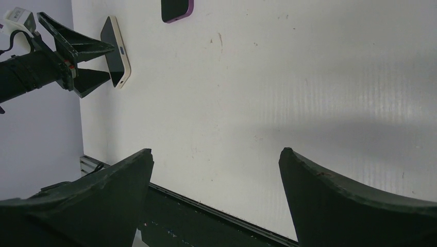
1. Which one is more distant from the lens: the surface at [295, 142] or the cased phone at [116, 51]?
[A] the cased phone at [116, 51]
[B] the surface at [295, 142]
[A] the cased phone at [116, 51]
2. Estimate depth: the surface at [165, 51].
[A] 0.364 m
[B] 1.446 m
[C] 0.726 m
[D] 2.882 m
[A] 0.364 m
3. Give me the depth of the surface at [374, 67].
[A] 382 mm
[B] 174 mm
[B] 174 mm
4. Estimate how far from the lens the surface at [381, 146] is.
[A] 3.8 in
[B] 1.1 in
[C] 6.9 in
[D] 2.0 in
[C] 6.9 in
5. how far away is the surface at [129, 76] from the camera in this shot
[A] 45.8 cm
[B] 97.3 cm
[A] 45.8 cm
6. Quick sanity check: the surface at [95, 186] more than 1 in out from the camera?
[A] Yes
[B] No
[A] Yes
